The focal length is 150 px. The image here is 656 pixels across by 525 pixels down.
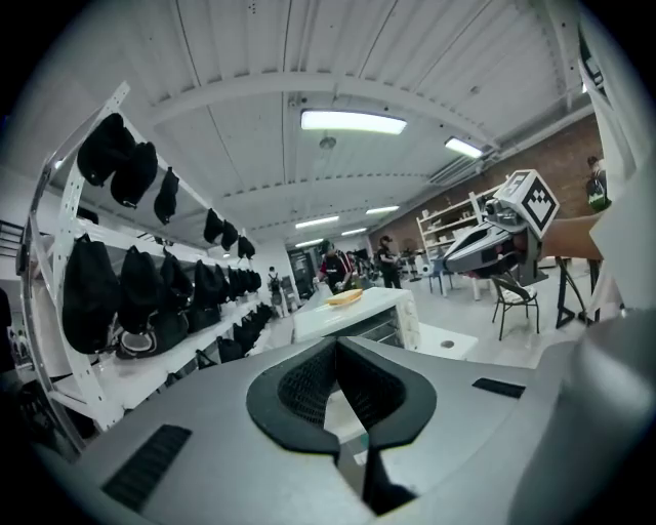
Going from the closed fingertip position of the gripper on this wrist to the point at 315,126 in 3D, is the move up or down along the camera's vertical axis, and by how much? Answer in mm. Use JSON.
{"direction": "up", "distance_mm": 1410}

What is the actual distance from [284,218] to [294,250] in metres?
1.414

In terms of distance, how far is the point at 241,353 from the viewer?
0.740 m

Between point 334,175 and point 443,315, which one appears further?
point 334,175

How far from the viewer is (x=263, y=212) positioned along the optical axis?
3.713 meters

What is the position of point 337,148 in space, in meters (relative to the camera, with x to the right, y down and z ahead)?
(0.087, -1.840, 2.212)

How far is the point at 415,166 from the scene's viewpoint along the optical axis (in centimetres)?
321.1

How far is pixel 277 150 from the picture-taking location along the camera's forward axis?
188.8 cm

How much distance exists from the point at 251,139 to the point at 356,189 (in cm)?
280.9

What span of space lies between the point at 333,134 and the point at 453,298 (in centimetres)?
356.1

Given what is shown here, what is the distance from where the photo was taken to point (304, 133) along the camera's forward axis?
1.728 m

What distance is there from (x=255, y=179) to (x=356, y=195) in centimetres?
273.0

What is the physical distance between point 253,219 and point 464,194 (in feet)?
19.723

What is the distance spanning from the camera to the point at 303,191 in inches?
128.67

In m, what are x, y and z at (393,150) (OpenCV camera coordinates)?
(1.157, -2.112, 2.488)

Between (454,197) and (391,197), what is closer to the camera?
(454,197)

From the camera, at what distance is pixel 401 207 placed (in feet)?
17.616

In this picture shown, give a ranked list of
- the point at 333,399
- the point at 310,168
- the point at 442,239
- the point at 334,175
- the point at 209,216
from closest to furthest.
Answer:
the point at 333,399 < the point at 209,216 < the point at 310,168 < the point at 334,175 < the point at 442,239

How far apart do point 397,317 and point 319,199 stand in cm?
389.8

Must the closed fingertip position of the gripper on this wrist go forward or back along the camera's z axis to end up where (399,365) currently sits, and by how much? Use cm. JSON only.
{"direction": "back", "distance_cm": 4.4}

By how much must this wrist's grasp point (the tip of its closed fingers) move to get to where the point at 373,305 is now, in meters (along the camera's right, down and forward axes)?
(0.131, 0.097, 0.393)

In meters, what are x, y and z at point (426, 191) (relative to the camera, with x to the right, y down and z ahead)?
(3.266, -2.406, 4.630)

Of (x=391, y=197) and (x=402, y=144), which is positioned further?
(x=391, y=197)

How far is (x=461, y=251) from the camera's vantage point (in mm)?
187

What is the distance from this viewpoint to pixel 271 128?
1.480 metres

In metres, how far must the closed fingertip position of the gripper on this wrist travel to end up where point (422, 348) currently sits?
0.683

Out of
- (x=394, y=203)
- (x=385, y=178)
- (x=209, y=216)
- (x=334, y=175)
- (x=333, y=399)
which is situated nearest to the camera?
(x=333, y=399)
